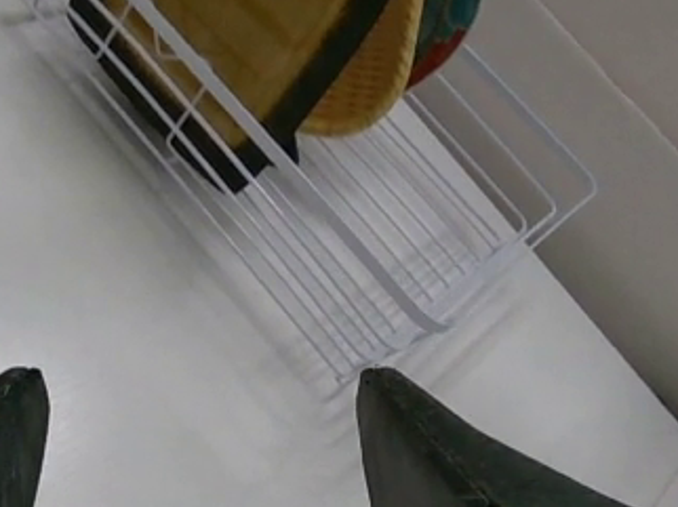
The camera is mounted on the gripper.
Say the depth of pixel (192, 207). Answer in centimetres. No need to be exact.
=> 60 centimetres.
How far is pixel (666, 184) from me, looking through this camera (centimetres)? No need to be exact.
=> 80 centimetres.
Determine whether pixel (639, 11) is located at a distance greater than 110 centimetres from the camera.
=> No.
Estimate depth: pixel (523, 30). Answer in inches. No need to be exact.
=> 33 inches.
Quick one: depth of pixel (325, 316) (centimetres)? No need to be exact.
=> 61 centimetres.
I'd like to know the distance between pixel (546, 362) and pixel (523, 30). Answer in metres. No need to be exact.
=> 0.32 metres.
